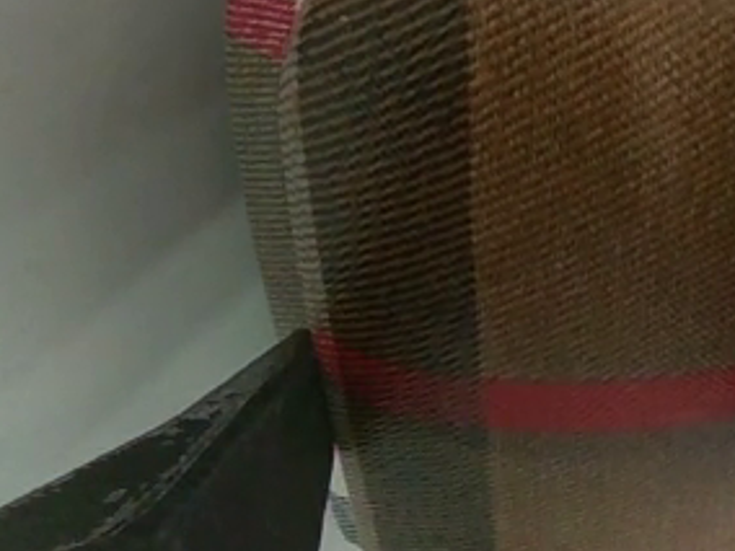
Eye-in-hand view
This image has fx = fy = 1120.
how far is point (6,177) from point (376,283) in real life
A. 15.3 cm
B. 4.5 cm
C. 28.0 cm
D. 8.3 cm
B
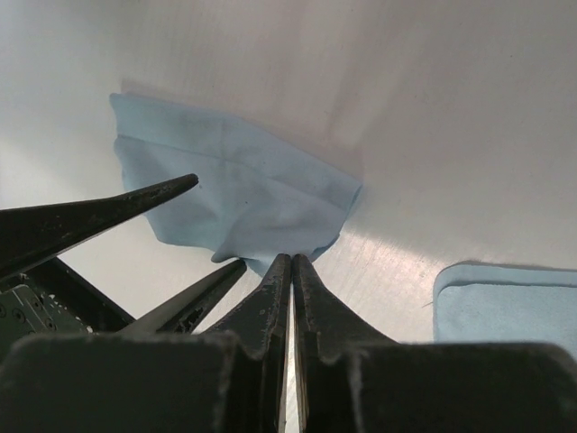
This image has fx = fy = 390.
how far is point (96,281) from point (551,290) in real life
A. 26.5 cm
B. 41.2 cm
A
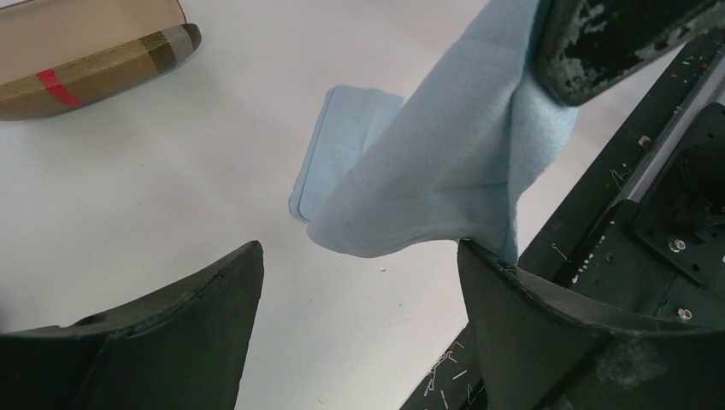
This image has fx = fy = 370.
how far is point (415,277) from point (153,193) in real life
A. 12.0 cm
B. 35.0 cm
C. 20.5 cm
C
